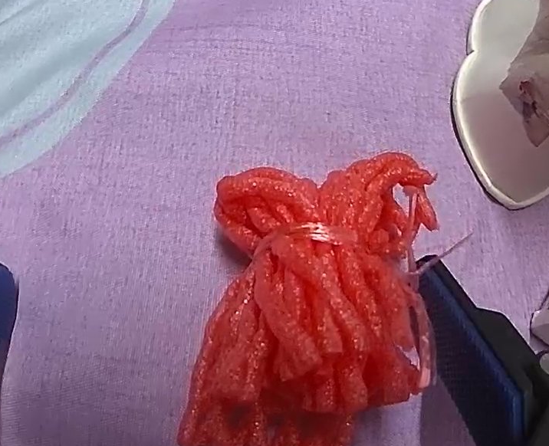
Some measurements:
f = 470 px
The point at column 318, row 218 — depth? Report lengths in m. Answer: 0.096 meters
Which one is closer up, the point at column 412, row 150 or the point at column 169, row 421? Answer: the point at column 169, row 421
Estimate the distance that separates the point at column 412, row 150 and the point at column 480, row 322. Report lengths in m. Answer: 0.060 meters
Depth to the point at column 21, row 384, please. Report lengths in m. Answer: 0.099 meters
